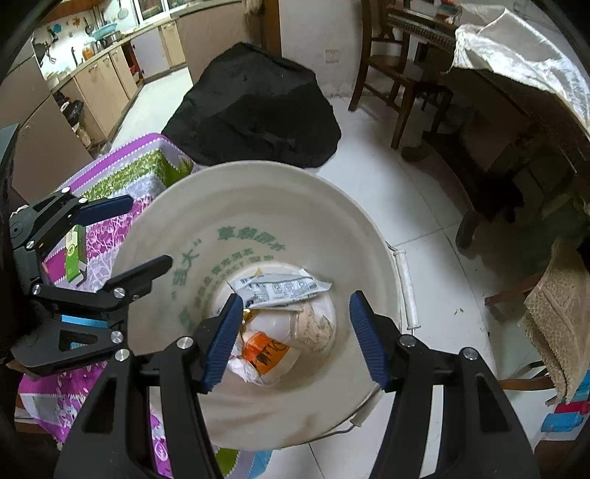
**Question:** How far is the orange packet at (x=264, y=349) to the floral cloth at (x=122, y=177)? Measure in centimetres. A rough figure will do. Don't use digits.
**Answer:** Thirty-seven centimetres.

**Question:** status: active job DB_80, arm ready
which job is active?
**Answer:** DB_80

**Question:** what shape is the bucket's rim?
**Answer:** round

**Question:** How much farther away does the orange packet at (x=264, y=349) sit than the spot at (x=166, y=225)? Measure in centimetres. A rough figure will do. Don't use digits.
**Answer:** Nine centimetres.

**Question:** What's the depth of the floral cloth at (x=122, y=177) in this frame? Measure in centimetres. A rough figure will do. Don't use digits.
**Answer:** Twenty-nine centimetres.

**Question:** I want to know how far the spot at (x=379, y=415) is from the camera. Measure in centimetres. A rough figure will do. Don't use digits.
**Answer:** Fifty-two centimetres.

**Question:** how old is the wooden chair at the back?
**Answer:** Can't tell the chair's age from a photo.

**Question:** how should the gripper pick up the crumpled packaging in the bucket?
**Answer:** Reach in from above and pinch it gently, keeping the fingers clear of the bucket walls.

